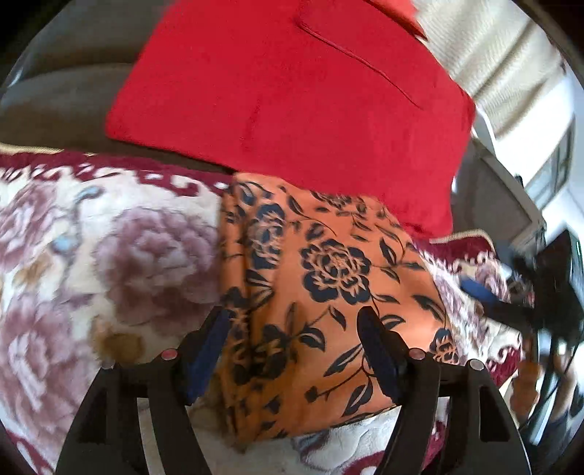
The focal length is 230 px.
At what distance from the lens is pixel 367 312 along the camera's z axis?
0.328ft

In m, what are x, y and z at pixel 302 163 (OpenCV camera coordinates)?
(0.019, -0.149, 0.373)

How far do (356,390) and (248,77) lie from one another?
1.341 ft

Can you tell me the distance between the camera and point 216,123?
0.289 metres

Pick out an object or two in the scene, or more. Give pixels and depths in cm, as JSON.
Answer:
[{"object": "floral blanket", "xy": [120, 249], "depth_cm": 15.9}, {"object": "red cushion", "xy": [292, 99], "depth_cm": 31.9}]

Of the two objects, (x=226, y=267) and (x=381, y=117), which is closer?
(x=226, y=267)

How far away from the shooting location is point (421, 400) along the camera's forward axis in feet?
0.160

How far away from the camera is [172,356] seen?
68 millimetres

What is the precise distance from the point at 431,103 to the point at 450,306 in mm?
486

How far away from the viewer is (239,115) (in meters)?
0.298

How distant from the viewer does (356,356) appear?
0.419ft

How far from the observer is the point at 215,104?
0.900 ft

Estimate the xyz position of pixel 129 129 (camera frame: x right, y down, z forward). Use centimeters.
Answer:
(-23.7, -17.6, 22.9)

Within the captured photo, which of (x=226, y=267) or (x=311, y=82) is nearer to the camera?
(x=226, y=267)

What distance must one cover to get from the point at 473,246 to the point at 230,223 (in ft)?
2.336

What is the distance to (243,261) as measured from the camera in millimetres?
181

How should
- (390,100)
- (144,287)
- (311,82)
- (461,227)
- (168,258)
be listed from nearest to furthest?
(144,287) → (168,258) → (311,82) → (390,100) → (461,227)

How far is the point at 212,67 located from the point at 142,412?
16.50 inches
